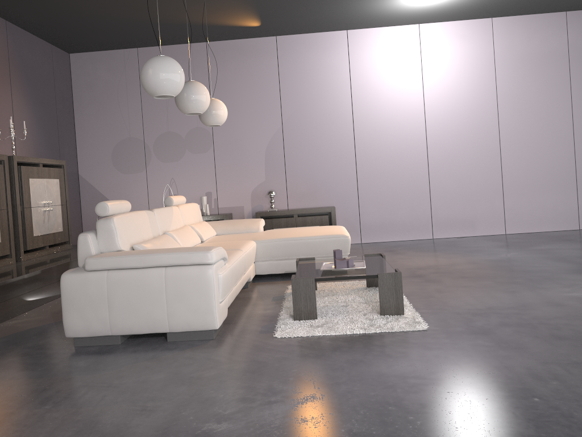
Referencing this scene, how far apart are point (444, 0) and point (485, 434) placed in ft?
18.4

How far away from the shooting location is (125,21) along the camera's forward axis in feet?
20.1

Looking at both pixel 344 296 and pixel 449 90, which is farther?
pixel 449 90

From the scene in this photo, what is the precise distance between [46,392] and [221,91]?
212 inches

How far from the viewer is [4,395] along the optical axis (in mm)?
2323

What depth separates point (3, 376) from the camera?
2.57 metres

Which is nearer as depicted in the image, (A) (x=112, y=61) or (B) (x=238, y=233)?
(B) (x=238, y=233)

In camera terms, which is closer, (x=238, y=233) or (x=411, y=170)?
(x=238, y=233)

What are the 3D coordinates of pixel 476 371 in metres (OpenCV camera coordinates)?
(0.81, 0.78, 2.21)

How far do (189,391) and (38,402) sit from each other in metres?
0.66

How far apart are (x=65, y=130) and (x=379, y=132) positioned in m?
4.39

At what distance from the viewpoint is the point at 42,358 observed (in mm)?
2829

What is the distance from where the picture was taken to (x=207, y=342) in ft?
9.56

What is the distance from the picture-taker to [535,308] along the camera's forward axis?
316 cm

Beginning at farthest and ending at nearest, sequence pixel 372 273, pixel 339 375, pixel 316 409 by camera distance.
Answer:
1. pixel 372 273
2. pixel 339 375
3. pixel 316 409

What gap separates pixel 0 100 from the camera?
220 inches

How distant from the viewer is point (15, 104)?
5863 mm

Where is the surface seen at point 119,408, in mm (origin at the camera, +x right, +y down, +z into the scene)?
(-710, 890, 2084)

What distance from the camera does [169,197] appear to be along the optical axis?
4882 mm

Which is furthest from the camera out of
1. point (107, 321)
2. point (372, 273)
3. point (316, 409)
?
point (372, 273)

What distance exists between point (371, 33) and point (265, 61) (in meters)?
1.54

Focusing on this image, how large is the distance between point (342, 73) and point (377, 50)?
58 cm

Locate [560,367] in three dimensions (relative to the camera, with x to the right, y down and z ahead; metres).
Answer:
(1.17, 0.76, 2.19)
